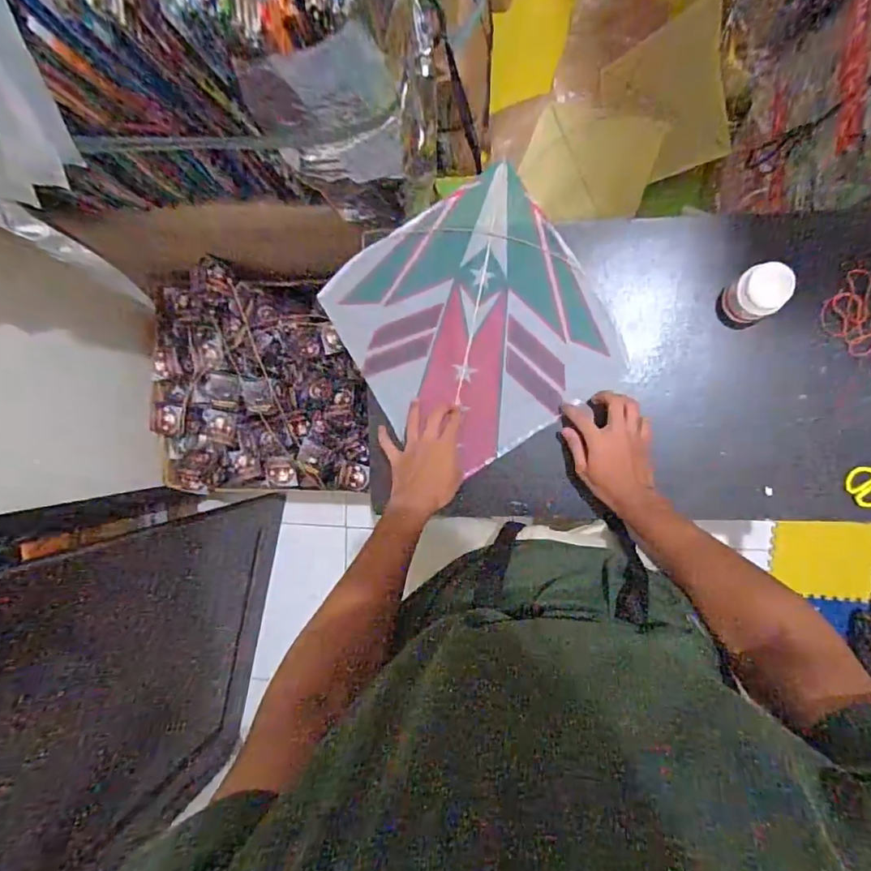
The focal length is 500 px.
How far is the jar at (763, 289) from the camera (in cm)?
62.3
